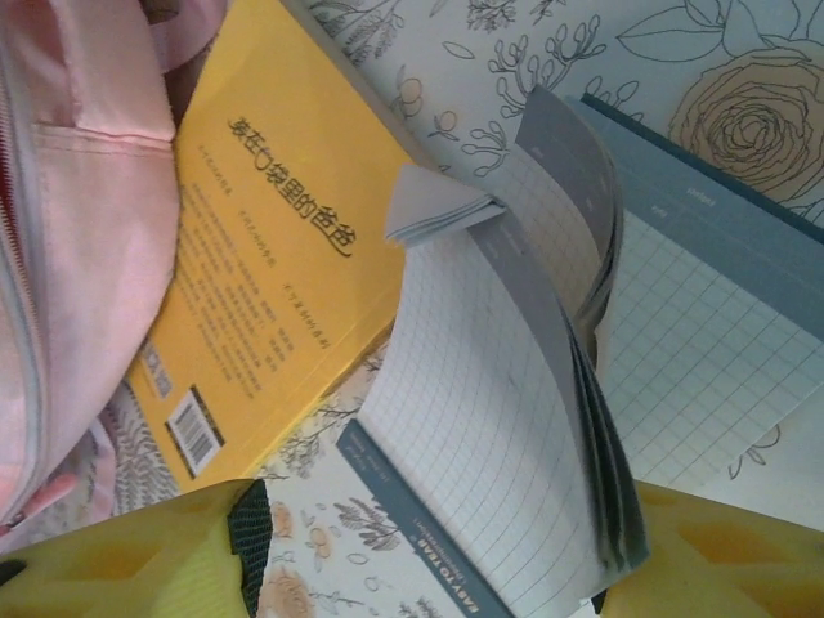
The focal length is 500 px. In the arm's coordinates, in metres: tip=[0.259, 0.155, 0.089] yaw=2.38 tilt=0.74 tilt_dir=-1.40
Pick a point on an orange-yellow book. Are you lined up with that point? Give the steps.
Orange-yellow book: pixel (285, 290)
Where the gripper would land if it went straight down: (565, 416)
Offset right in the picture: about -0.107 m
Offset up in the picture: about 0.041 m
Picture right, in the arm's axes = (cos(yaw), sin(yaw)) = (cos(2.38), sin(2.38)) = (-0.724, 0.690)
Picture up, in the arm's axes = (-sin(yaw), cos(yaw)) = (-0.690, -0.724)
Move = offset right * picture right + offset up * picture up = -0.107 * (-0.724, 0.690) + 0.041 * (-0.690, -0.724) = (0.049, -0.104) m
Target = tip + move = (0.259, 0.155) + (0.049, -0.104) = (0.308, 0.051) m
Length of the move = sqrt(0.049^2 + (-0.104)^2) = 0.115 m
Lined up (within 0.02 m)? 0.115 >= 0.02, so no
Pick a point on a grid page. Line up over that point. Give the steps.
Grid page: pixel (711, 367)
Where the gripper would land if it went straight down: (565, 416)
Offset right in the picture: about 0.040 m
Offset up in the picture: about 0.017 m
Picture right, in the arm's axes = (cos(yaw), sin(yaw)) = (cos(2.38), sin(2.38)) = (-0.724, 0.690)
Picture up, in the arm's axes = (-sin(yaw), cos(yaw)) = (-0.690, -0.724)
Move = offset right * picture right + offset up * picture up = 0.040 * (-0.724, 0.690) + 0.017 * (-0.690, -0.724) = (-0.041, 0.015) m
Target = tip + move = (0.259, 0.155) + (-0.041, 0.015) = (0.218, 0.170) m
Length of the move = sqrt((-0.041)^2 + 0.015^2) = 0.044 m
Lined up before the move (within 0.02 m)? 0.044 >= 0.02, so no
